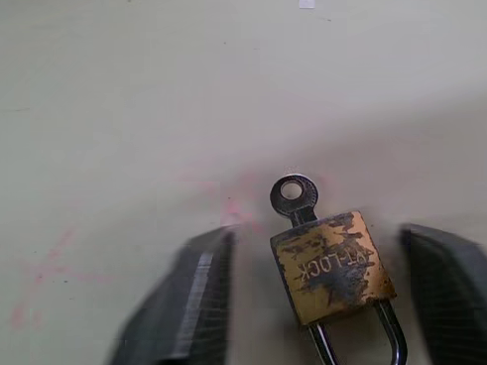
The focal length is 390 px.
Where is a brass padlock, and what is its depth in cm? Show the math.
Location: (333, 273)
Edges: (290, 304), (381, 263)
Span in pixels = √((381 - 290)² + (304 - 263)²) = 100 px
Actual span ≈ 2.3 cm
Depth = focal length · actual span / span in pixels = 390 · 2.3 / 100 = 9.0 cm
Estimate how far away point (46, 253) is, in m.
0.109
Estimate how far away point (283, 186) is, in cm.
11.1
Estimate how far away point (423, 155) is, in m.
0.113
